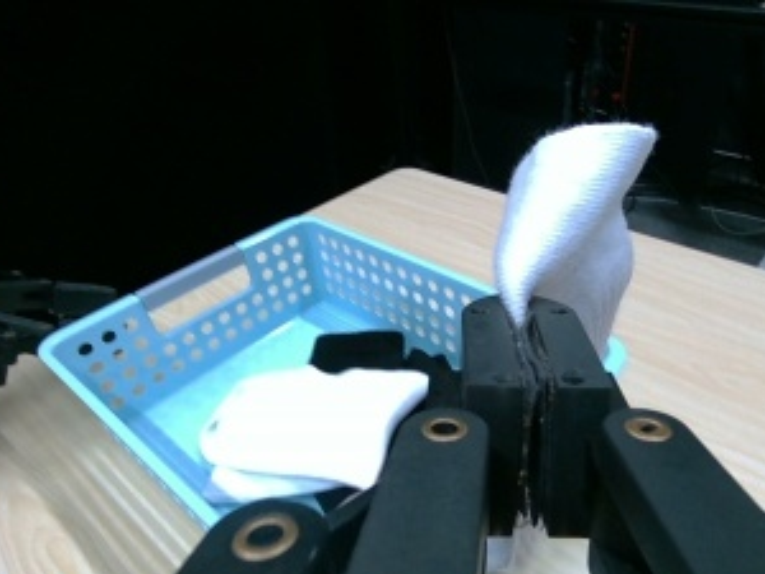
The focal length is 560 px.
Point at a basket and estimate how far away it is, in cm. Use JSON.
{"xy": [154, 360], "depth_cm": 38.7}
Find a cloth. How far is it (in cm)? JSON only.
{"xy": [562, 258], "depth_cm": 12.0}
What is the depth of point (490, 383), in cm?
8.0
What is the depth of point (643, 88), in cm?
189.7
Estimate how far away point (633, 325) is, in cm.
45.6
